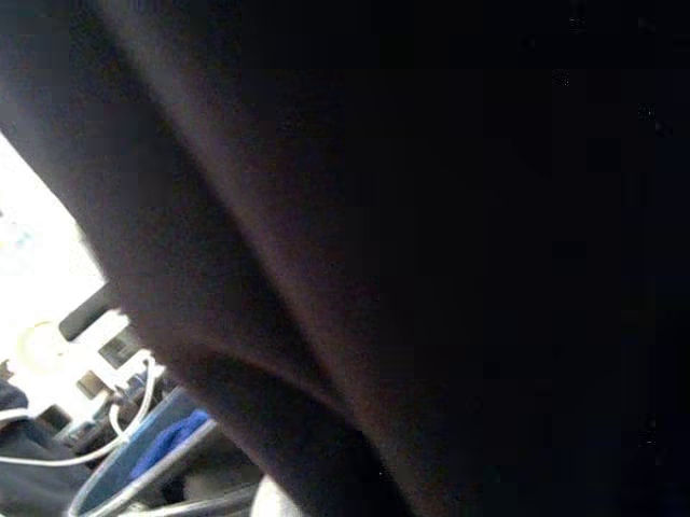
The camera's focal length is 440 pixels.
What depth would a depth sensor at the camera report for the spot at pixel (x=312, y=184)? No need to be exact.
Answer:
6 centimeters
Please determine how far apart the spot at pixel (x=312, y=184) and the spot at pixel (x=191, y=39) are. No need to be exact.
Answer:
2 centimeters
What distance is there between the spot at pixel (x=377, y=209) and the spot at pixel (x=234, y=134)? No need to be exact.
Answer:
2 centimeters
